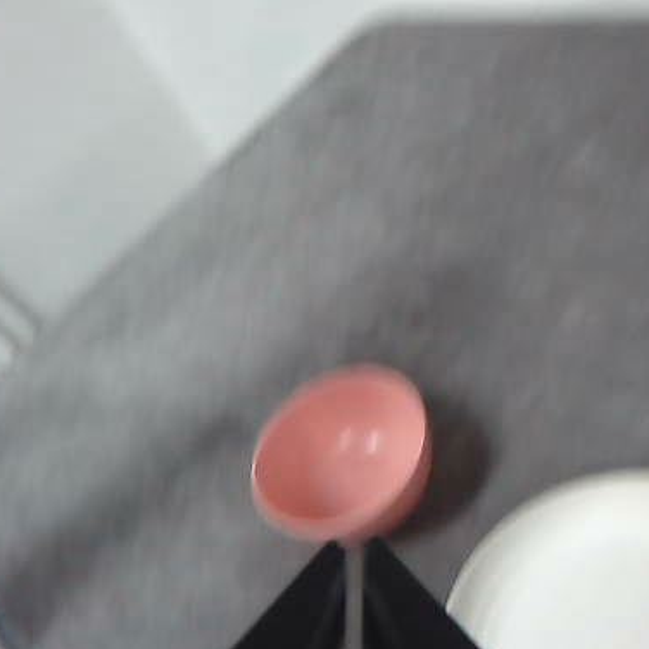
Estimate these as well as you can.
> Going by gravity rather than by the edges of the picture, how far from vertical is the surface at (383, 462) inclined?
roughly 73°
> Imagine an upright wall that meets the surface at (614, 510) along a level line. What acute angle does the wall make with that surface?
roughly 64°
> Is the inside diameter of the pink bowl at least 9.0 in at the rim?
no
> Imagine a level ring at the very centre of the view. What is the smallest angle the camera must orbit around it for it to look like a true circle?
roughly 51°
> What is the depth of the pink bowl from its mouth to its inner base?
roughly 2.0 in
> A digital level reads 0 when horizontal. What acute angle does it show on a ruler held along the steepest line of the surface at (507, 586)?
roughly 30°
